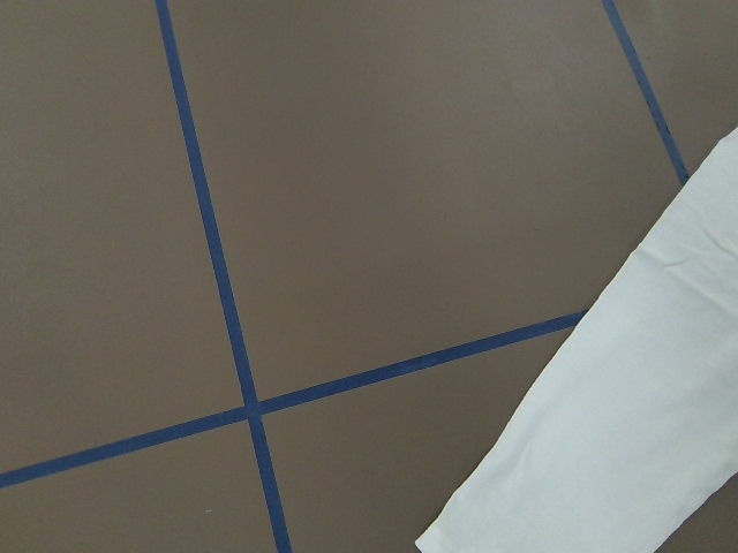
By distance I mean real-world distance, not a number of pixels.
the point at (521, 32) ↔ the point at (464, 143) distance: 5 inches
lens-to-point at (510, 460) distance: 16 inches
nearest pick (the point at (521, 32), the point at (629, 491)): The point at (629, 491)
lens-to-point at (464, 143) distance: 18 inches
the point at (512, 135) depth: 18 inches
camera range to the point at (359, 143): 18 inches
line length the point at (629, 491) to the point at (512, 135): 12 inches
estimated 3D distance, the point at (359, 143) to the point at (510, 460): 11 inches
